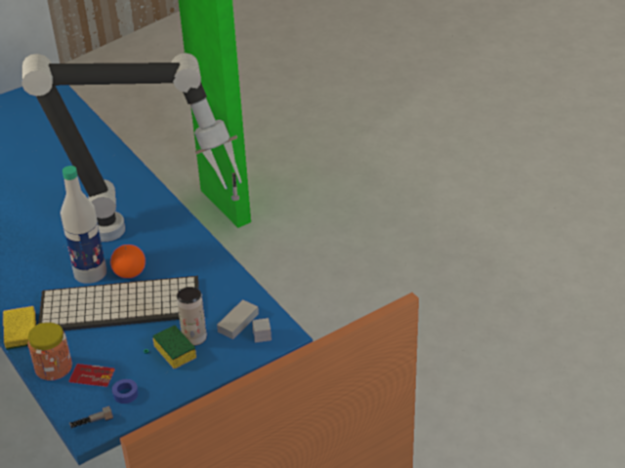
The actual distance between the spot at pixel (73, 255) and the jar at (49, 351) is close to 31 centimeters.
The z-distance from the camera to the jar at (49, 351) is 244 centimeters.
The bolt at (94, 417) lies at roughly 239 centimeters from the camera.
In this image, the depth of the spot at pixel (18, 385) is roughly 370 centimeters.
